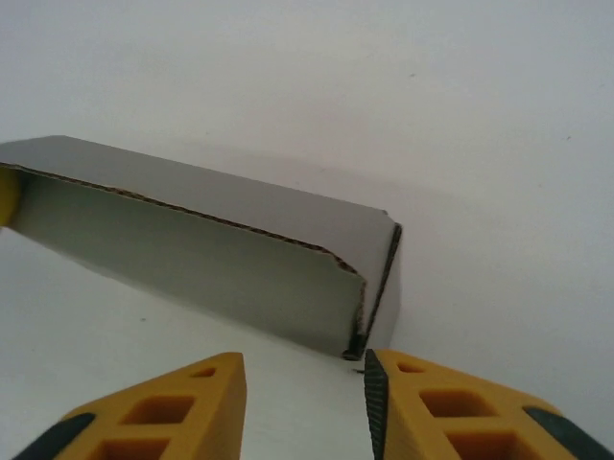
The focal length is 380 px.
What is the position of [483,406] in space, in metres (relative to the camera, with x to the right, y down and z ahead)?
(0.031, 0.032, 0.066)

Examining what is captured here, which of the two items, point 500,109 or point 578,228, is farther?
point 500,109

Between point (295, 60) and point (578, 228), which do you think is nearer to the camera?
point (578, 228)

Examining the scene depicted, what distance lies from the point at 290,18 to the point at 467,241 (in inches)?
9.59

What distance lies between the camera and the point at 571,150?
0.731ft

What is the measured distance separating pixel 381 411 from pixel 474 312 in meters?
0.131

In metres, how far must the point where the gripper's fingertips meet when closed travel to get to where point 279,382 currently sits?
0.109

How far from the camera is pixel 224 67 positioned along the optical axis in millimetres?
307

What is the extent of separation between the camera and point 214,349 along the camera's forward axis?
0.206 metres

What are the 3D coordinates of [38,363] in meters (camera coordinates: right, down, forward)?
(-0.160, 0.079, 0.219)

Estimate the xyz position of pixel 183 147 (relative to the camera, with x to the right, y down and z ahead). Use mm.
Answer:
(-93, -61, 276)

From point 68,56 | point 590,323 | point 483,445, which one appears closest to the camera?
point 483,445

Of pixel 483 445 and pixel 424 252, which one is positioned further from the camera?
pixel 424 252

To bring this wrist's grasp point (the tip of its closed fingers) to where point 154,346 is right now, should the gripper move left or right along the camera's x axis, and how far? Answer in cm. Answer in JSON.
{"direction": "left", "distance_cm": 8.9}

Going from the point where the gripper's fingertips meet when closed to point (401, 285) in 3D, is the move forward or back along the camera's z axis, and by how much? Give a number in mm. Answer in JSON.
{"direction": "forward", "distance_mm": 111}

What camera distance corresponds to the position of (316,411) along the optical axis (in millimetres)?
183

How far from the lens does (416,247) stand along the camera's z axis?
21.2cm

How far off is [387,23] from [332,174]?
149 millimetres

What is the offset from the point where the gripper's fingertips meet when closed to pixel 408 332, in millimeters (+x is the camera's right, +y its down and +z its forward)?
(50, 17, 99)

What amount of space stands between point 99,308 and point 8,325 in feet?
0.203

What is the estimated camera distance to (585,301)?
18.5 centimetres

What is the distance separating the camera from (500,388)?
71 millimetres

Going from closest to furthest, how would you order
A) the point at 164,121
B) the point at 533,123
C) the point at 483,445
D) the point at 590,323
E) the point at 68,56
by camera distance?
the point at 483,445 → the point at 590,323 → the point at 533,123 → the point at 164,121 → the point at 68,56

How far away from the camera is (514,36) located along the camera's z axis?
0.269 metres

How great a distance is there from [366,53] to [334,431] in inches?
10.20

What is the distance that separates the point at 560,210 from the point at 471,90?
0.101 metres

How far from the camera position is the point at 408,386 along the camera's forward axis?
7.2 centimetres
